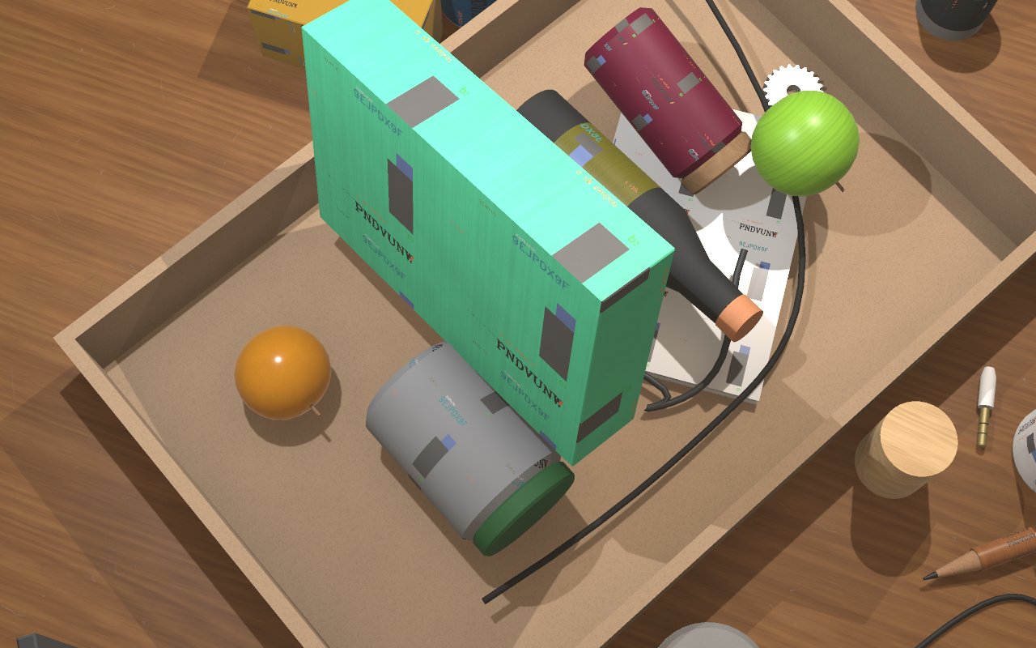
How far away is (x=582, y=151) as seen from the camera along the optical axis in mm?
1020

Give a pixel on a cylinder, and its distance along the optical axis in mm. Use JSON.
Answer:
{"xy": [906, 449], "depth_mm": 947}

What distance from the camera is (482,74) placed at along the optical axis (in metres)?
1.110

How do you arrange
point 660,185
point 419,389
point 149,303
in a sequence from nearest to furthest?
point 419,389
point 149,303
point 660,185

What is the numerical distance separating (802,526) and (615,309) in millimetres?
306

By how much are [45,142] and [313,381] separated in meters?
0.312

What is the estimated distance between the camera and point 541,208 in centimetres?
79.8

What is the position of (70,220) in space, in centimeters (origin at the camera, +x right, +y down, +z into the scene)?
(-34.1, -7.9, 107.5)

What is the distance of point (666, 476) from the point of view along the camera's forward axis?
1.013m

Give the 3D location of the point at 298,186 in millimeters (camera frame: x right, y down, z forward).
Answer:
(-160, -100, 1031)

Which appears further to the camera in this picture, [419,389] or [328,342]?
[328,342]

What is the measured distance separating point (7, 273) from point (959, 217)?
0.722 metres

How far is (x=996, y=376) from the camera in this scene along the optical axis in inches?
41.01

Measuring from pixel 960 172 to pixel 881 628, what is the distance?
34.6 cm

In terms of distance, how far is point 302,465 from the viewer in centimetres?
101.3

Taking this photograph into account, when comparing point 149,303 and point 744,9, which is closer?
point 149,303

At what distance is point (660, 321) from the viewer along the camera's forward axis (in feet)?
3.408

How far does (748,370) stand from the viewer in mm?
1027
